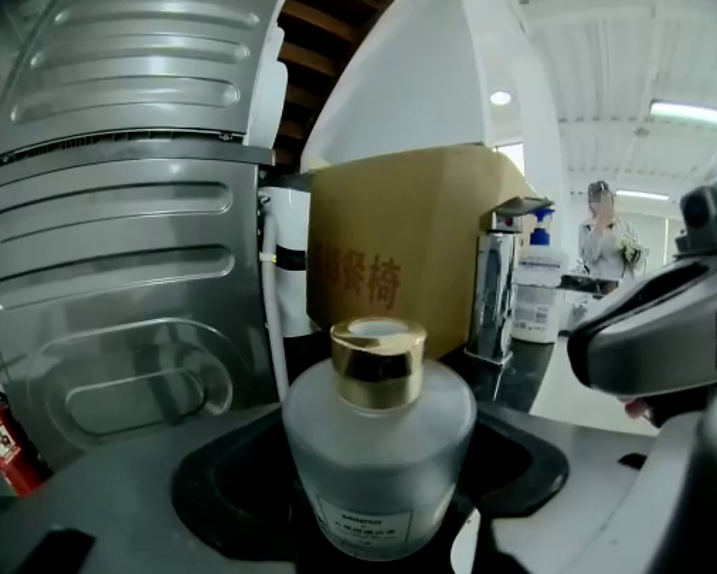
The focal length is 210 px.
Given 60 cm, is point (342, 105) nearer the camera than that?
No.
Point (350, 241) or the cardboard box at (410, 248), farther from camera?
Point (350, 241).
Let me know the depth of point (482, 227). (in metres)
Roughly 0.214 m.
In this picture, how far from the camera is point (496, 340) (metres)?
Roughly 0.207 m.
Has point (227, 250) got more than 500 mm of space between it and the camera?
No.
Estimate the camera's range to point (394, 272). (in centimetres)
Roughly 36.0 cm.
